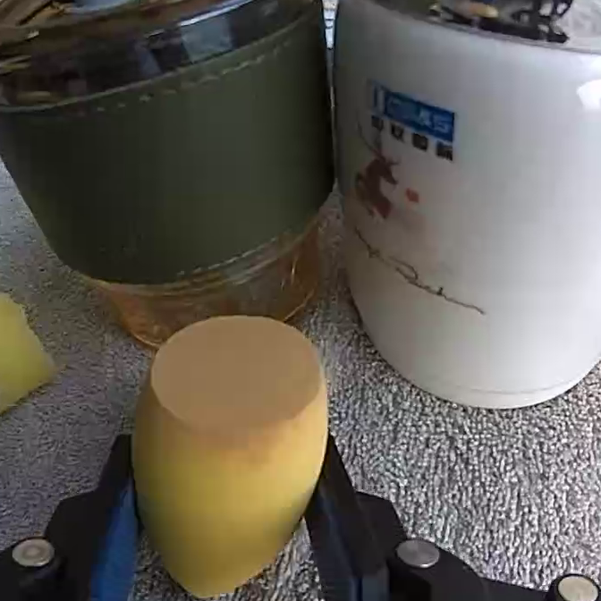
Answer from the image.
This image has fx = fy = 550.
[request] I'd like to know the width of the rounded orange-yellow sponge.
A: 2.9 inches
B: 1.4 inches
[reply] B: 1.4 inches
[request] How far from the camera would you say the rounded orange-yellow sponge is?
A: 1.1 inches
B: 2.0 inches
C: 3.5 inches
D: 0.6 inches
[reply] C: 3.5 inches
